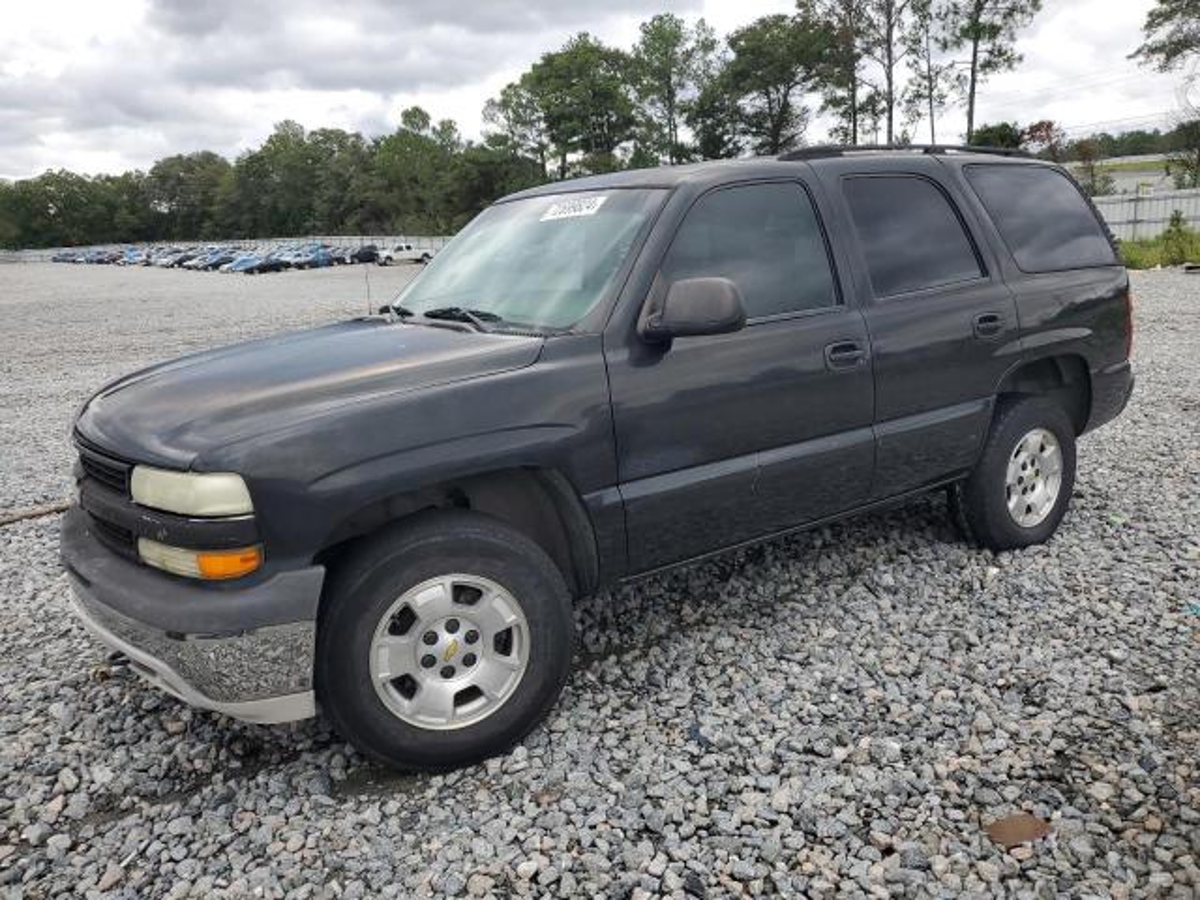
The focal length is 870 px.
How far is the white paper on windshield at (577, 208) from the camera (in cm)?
354.6
